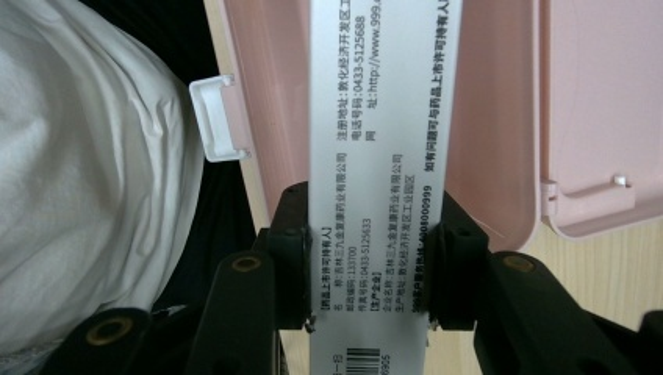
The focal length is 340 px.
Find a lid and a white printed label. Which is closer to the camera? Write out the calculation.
Lid: pixel (560, 61), depth ≈ 20.1 cm
White printed label: pixel (383, 42), depth ≈ 6.9 cm
Depths: 6.9 < 20.1
Closer to the camera: white printed label
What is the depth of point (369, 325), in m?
0.086
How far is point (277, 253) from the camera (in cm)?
7.6
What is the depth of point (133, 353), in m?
0.051
